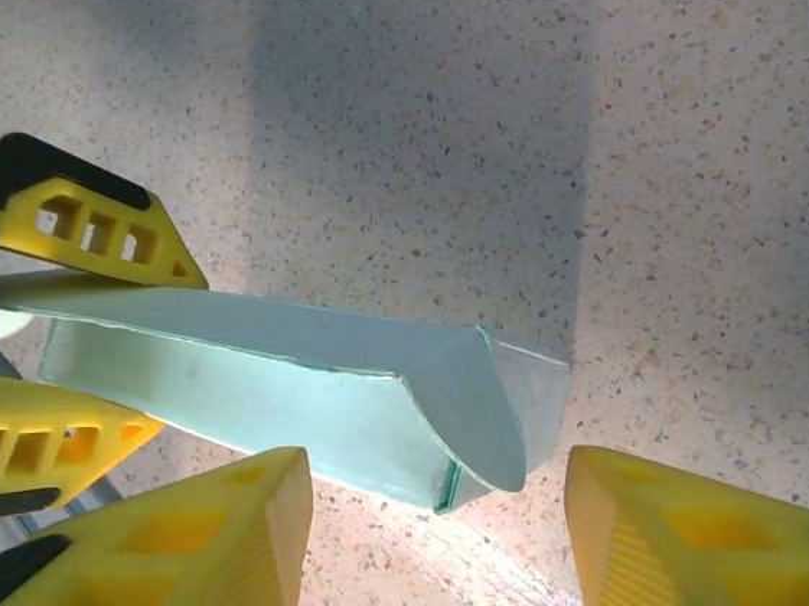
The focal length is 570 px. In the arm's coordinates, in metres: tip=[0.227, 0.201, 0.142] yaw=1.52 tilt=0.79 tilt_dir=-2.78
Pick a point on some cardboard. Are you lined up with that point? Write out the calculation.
Cardboard: at (371, 422)
Spot straight below the gripper: (491, 459)
Gap right in the image ≈ -0.024 m
Gap up in the image ≈ 0.008 m
Image right, in the arm's axes = (cos(yaw), sin(yaw)) = (cos(1.52), sin(1.52)) = (0.051, 0.999)
Image up, in the arm's axes = (-sin(yaw), cos(yaw)) = (-0.999, 0.051)
Move = gap right × image right + gap up × image up = -0.024 × (0.051, 0.999) + 0.008 × (-0.999, 0.051) = (-0.009, -0.024) m
Target = tip + move = (0.227, 0.201) + (-0.009, -0.024) = (0.218, 0.177) m
Length of the move = √((-0.009)² + (-0.024)²) = 0.026 m
Lined up (within 0.02 m)? 0.026 ≥ 0.02, so no
